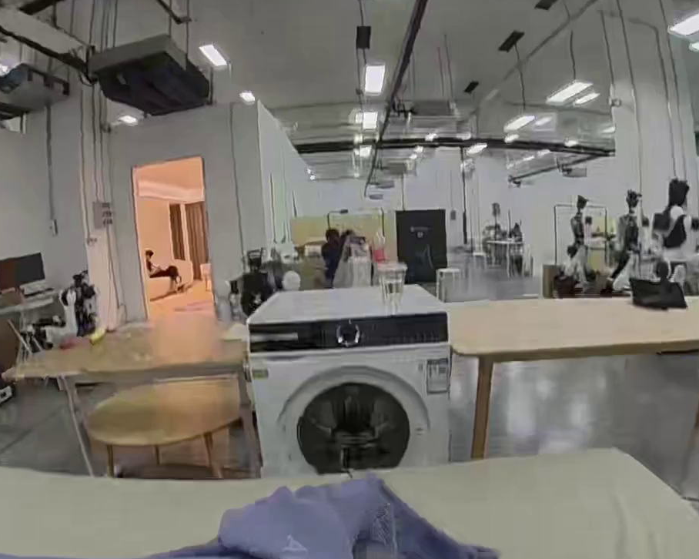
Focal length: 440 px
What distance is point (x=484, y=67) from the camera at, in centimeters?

828.7 centimeters.

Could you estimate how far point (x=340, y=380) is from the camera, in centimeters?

122.7 centimeters.

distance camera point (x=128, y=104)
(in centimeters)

511.3 centimeters.

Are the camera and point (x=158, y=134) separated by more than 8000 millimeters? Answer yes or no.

No.

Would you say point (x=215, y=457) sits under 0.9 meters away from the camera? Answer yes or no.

No.

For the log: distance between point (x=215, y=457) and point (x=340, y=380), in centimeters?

64.7 centimeters.

